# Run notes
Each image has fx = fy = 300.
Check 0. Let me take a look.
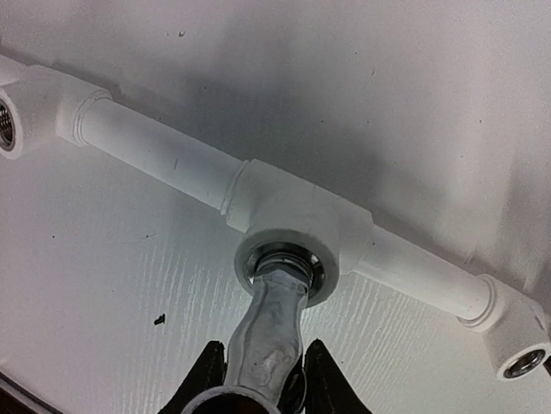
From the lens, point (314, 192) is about 126 mm away.
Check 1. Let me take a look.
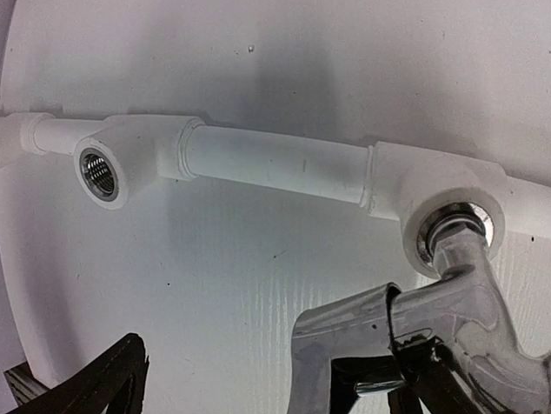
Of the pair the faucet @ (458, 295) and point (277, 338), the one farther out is point (277, 338).
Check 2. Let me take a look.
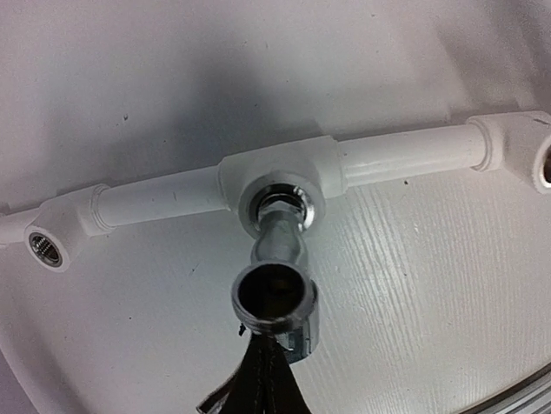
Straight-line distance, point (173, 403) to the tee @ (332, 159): 240 mm.
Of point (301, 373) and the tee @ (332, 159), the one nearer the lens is the tee @ (332, 159).
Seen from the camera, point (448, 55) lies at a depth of 155 mm.
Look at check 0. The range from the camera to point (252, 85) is 144 mm.
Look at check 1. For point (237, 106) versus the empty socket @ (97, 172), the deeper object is point (237, 106).
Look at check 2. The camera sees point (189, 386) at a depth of 207 mm.
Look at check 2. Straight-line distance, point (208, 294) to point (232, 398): 136 mm.
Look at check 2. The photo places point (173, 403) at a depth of 212 mm.
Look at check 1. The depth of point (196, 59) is 159 mm.
